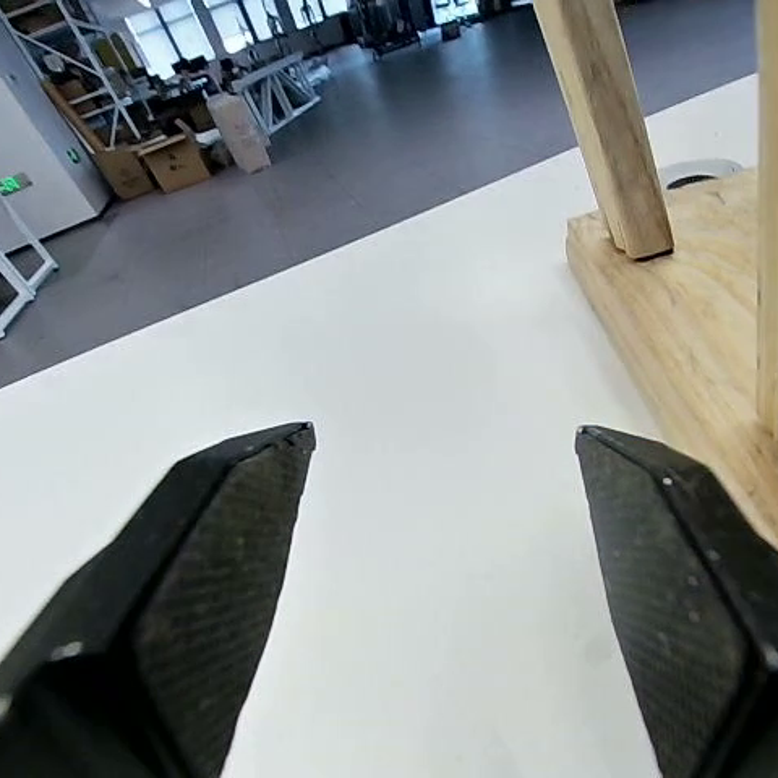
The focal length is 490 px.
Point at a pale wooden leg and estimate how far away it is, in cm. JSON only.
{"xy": [579, 28], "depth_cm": 17.9}
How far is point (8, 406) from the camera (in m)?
0.339
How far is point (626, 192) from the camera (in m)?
0.209
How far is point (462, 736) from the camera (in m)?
0.126
